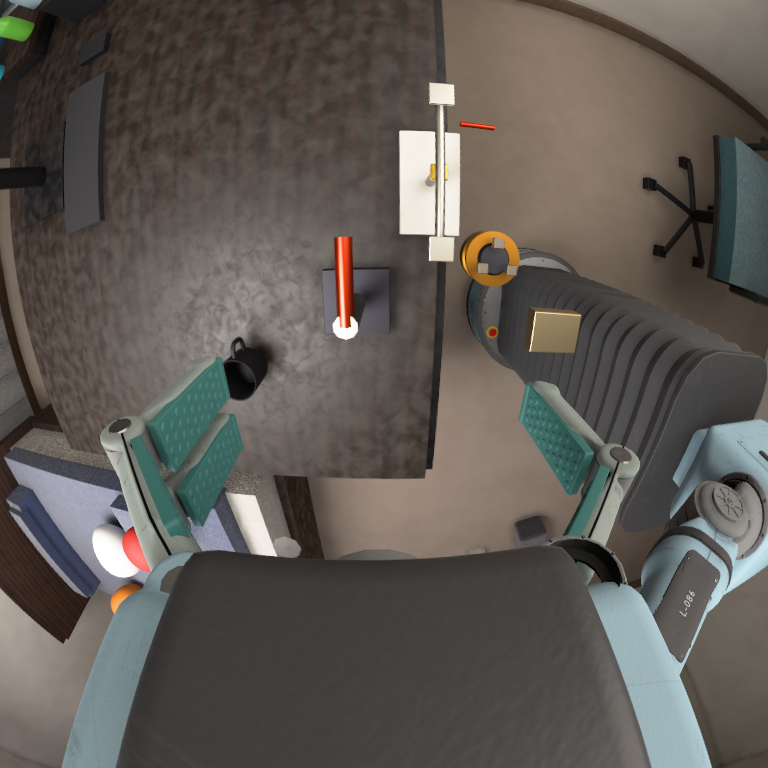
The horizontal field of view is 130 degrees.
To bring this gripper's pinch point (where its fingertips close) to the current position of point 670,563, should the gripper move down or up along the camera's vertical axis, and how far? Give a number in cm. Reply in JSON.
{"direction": "down", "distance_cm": 15.6}

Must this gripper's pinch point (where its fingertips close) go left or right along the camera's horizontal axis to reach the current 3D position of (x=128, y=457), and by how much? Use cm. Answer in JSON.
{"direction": "left", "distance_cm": 6.0}

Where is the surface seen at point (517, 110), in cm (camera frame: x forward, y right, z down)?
(104.3, 57.6, -117.9)

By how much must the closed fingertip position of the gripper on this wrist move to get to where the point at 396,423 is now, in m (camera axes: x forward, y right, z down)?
(0.712, 0.034, 0.091)

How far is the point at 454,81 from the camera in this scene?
100.1 centimetres

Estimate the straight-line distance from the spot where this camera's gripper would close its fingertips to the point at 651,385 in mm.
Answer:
528

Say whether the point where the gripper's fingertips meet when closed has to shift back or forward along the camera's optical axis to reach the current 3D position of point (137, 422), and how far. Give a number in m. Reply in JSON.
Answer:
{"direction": "back", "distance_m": 0.055}

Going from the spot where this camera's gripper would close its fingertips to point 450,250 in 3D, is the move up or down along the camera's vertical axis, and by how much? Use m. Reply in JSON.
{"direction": "up", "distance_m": 0.215}

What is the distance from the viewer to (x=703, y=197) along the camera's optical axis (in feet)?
3.558

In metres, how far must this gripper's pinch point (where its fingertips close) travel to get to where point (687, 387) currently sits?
0.502

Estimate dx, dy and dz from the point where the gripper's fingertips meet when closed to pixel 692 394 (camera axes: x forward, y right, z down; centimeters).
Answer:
(22.9, 47.0, 0.8)

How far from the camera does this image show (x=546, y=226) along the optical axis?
127.6cm

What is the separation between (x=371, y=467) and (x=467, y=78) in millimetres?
1575

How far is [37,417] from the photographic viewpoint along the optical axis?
4.752ft

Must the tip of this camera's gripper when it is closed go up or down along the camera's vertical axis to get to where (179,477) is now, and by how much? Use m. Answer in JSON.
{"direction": "down", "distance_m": 0.024}

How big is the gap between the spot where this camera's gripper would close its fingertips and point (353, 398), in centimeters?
68.7

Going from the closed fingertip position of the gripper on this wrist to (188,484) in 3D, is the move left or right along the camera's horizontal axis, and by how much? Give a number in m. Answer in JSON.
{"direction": "left", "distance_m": 0.061}

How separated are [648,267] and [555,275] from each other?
0.961m

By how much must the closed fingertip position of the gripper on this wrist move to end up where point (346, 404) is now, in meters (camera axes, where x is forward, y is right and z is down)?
(0.690, -0.089, 0.042)

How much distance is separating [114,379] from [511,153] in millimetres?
1708
